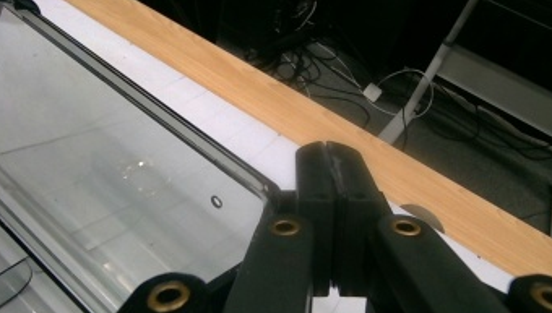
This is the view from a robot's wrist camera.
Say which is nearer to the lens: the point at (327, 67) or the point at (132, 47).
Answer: The point at (132, 47)
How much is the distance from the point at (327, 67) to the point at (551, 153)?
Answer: Around 1.17 m
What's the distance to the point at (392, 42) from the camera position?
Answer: Around 1.48 m
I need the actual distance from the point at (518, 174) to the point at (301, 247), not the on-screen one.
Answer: Around 1.76 m
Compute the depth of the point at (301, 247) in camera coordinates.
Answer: Around 0.07 m
